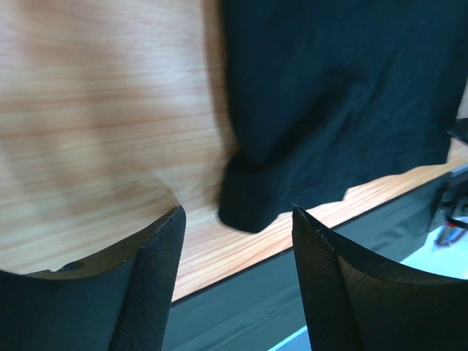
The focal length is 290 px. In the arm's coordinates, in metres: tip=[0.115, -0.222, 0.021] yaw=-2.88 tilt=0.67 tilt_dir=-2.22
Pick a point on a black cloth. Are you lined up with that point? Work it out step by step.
Black cloth: at (345, 89)
Where the gripper would land if it went straight down: (226, 207)
Error right in the picture ≈ 0.079 m
Error up in the picture ≈ 0.056 m
Picture right, in the arm's axes = (cos(yaw), sin(yaw)) = (cos(-2.88), sin(-2.88)) = (-0.966, -0.259)
Picture up, in the arm's axes = (-sin(yaw), cos(yaw)) = (0.259, -0.966)
Move = error right * picture right + error up * picture up = 0.079 * (-0.966, -0.259) + 0.056 * (0.259, -0.966) = (-0.062, -0.075) m
Goal = tip + move = (0.115, -0.222) + (-0.062, -0.075) = (0.053, -0.297) m
Distance to move = sqrt((-0.062)^2 + (-0.075)^2) = 0.097 m
Lined up (within 0.02 m)? 0.097 >= 0.02, so no
